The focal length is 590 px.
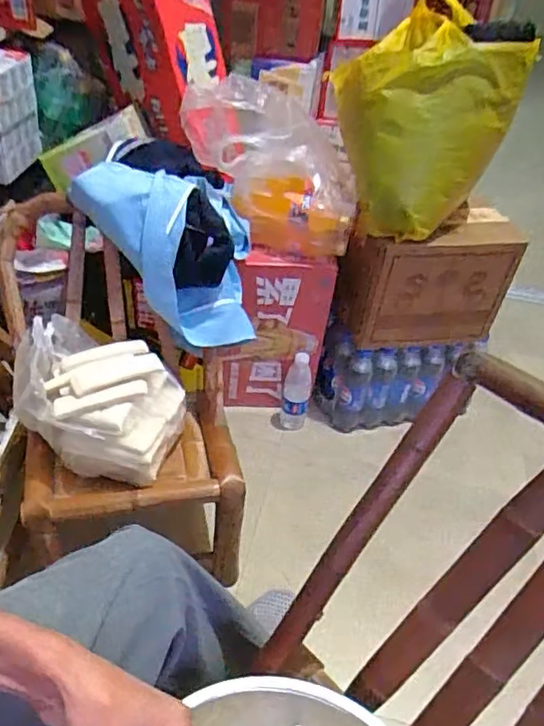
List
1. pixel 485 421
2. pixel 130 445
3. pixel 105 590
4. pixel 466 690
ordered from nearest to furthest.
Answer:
pixel 105 590
pixel 466 690
pixel 130 445
pixel 485 421

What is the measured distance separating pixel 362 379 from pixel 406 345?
0.398 feet

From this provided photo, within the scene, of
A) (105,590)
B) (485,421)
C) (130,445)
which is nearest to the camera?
(105,590)

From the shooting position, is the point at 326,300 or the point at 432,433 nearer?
the point at 432,433

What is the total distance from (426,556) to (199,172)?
92.5cm

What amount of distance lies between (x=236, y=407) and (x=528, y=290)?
1132 mm

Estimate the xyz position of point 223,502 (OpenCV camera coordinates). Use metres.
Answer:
(-0.081, 0.239, 0.952)

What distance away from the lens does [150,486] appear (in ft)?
3.043

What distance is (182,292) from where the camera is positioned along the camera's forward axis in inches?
39.49

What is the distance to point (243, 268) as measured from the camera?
1.274 m

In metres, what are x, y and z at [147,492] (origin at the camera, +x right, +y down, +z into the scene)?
(-0.204, 0.217, 0.924)

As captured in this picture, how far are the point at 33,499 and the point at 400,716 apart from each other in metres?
0.628

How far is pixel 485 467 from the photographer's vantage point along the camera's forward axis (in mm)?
1363

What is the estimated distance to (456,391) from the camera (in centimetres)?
58.2

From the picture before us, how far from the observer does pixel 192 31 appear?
1383 mm

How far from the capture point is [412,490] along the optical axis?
1415mm

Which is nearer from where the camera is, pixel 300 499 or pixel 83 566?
pixel 83 566

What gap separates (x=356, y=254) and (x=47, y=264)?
702mm

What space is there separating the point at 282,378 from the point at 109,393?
585 mm

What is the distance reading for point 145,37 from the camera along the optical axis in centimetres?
139.4

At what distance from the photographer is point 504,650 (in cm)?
55.2

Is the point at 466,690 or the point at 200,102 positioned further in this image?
the point at 200,102

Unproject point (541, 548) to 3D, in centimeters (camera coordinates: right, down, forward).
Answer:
(25.1, 17.7, 54.1)
